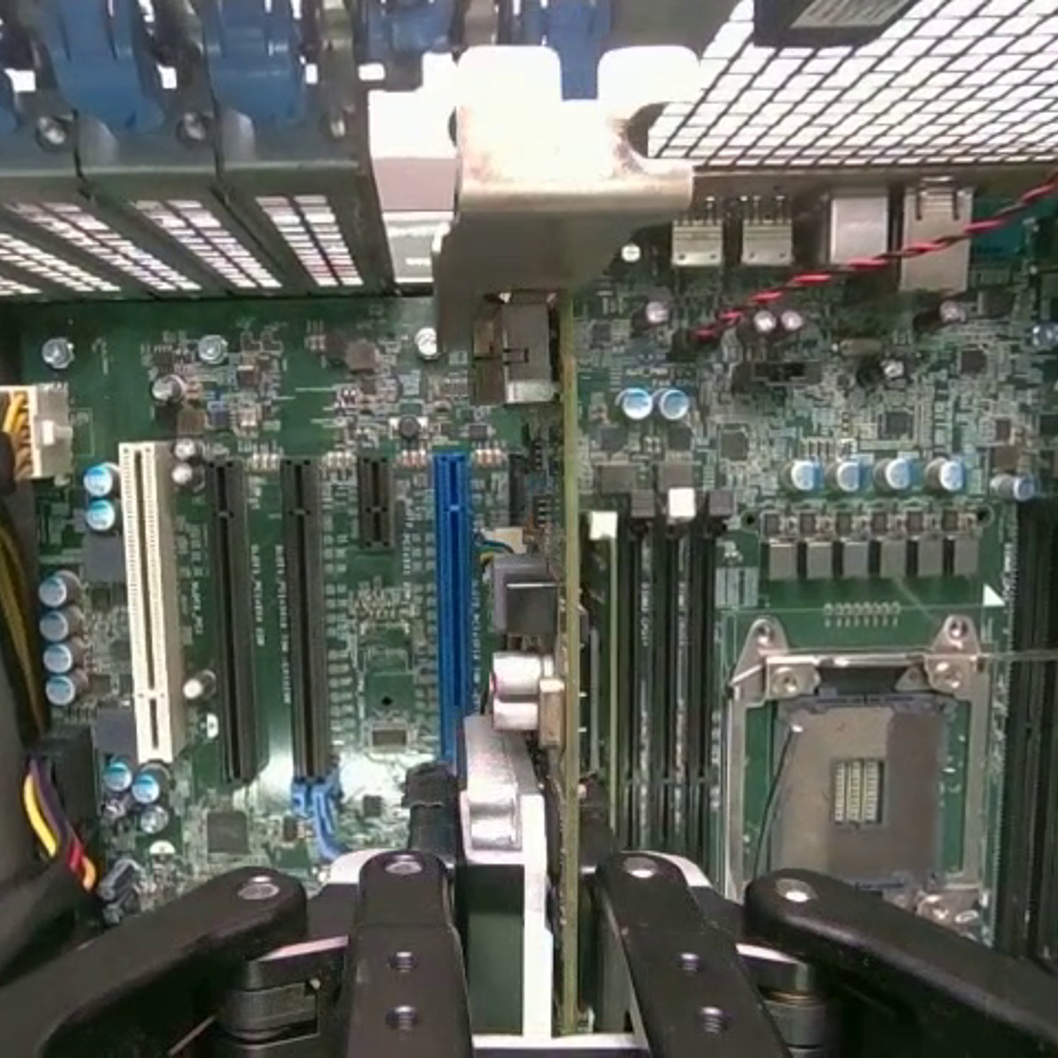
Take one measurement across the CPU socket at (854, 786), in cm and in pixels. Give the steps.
Real size: about 4.8 cm
Opposite edges: (777, 780), (939, 794)
Apparent size = sqrt((939 - 777)^2 + (794 - 780)^2) = 163 px
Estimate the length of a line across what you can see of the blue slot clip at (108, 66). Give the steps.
Real size: about 1.3 cm
Opposite edges: (54, 66), (157, 66)
Apparent size = 157 - 54 = 103 px
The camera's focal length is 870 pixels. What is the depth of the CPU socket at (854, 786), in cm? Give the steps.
Depth = focal length * real size / apparent size = 870 * 4.8 / 163 = 25.6 cm
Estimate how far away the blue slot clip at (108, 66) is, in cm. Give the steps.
Depth = focal length * real size / apparent size = 870 * 1.3 / 103 = 11.0 cm
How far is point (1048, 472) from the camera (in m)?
0.242
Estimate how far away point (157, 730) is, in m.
0.234
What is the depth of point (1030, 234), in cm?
23.2
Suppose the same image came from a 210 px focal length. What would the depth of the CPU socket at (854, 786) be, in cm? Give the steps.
Depth = focal length * real size / apparent size = 210 * 4.8 / 163 = 6.2 cm
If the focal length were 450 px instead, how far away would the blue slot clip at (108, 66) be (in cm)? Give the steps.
Depth = focal length * real size / apparent size = 450 * 1.3 / 103 = 5.7 cm
